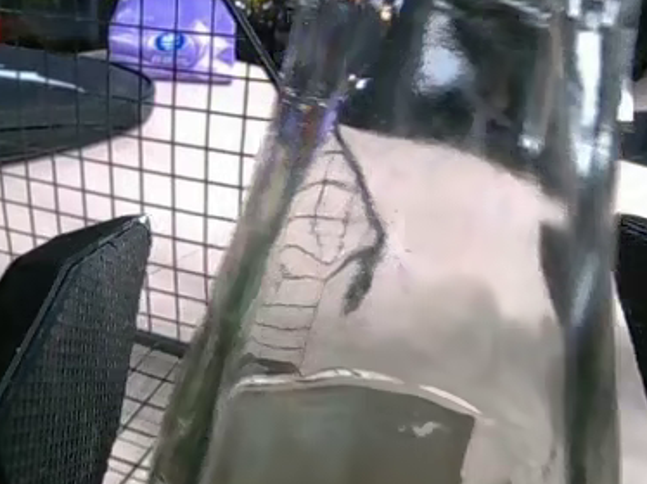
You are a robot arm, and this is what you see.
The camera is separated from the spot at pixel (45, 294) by 7.0cm.
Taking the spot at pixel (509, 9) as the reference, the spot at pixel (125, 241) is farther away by 2.4cm.
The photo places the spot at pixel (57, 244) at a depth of 8.3cm.
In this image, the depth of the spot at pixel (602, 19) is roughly 7.2cm.
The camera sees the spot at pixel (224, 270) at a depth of 8.2cm.
